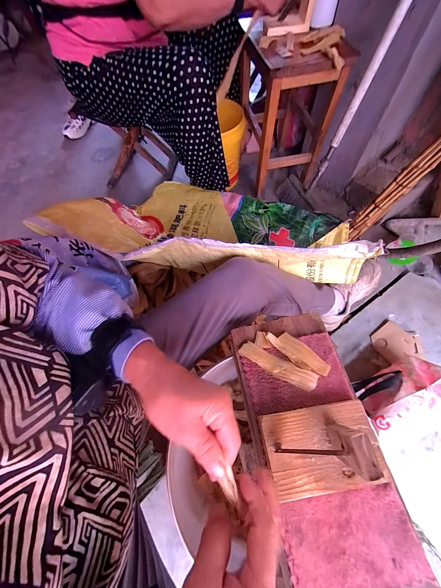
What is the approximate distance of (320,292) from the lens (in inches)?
21.95

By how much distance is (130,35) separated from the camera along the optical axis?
539 mm

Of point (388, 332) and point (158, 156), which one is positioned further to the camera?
point (158, 156)

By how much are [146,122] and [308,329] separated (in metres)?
0.76

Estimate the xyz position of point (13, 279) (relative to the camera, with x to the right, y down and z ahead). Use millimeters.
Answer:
(-202, -14, 218)

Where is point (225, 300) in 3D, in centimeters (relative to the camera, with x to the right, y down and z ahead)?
(0.9, 1.2, 38.7)

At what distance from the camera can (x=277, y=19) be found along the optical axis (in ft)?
2.08

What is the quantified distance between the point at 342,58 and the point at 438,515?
1.09m

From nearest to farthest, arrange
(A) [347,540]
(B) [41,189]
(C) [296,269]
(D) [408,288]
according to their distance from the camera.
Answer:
1. (A) [347,540]
2. (C) [296,269]
3. (D) [408,288]
4. (B) [41,189]

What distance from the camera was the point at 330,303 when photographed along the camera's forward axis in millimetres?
579

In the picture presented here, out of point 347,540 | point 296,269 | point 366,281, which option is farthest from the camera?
point 366,281

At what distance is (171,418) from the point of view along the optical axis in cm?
20.1

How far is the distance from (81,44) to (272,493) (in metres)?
0.98

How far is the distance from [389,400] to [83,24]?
3.681 feet

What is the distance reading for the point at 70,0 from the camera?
0.53 m

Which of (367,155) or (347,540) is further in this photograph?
(367,155)

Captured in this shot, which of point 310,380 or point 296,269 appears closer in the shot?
point 310,380

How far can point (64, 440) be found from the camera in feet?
0.63

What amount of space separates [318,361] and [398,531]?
0.20 metres

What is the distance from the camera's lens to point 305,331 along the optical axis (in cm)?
37.8

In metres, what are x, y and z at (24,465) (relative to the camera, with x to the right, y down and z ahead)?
(-0.151, 0.132, 0.172)

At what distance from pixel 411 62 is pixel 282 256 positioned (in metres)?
0.64

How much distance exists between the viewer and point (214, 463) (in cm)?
20.5
